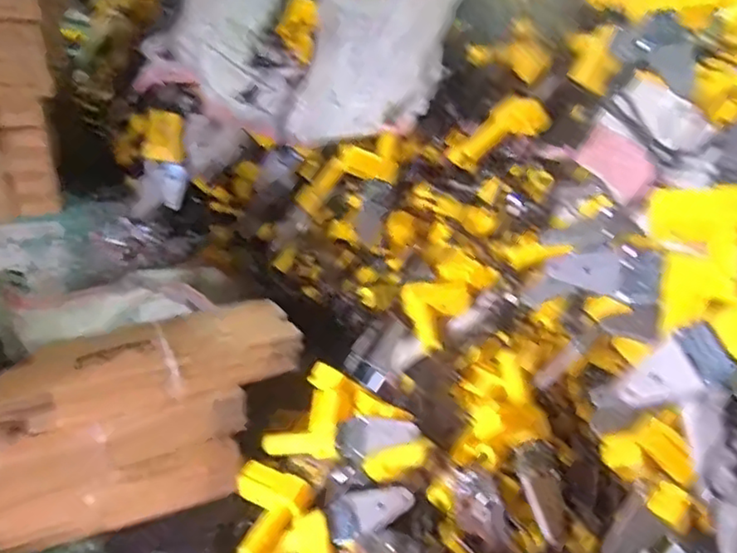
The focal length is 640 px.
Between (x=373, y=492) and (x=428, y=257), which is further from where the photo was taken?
(x=428, y=257)

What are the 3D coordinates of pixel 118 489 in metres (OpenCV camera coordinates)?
(-0.405, 0.345, 1.036)

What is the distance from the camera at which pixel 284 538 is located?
100.6 cm

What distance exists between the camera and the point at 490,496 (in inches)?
35.51

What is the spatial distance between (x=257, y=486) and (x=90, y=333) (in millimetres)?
422

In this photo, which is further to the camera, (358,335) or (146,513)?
(358,335)

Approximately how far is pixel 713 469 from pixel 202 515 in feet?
2.537

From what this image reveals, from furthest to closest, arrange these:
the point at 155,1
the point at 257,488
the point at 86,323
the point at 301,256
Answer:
the point at 155,1
the point at 301,256
the point at 86,323
the point at 257,488

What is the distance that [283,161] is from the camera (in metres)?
1.701

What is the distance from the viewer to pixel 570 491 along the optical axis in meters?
0.947

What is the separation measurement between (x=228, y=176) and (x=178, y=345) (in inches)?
36.61

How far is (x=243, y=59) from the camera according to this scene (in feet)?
5.775

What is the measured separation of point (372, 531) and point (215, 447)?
0.306 metres

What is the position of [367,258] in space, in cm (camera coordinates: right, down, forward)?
(-0.3, -3.8, 136.4)

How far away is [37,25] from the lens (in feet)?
6.301

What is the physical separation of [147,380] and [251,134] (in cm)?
96.7

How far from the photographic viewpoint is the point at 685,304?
29.12 inches

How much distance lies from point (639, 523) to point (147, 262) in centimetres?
136.1

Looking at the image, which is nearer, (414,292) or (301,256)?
(414,292)

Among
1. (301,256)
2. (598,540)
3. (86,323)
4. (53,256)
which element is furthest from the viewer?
(53,256)

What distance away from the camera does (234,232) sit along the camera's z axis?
1.913m

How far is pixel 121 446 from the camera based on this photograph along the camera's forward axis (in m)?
1.026

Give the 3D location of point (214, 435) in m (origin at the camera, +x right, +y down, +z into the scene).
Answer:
(-0.263, 0.272, 1.093)
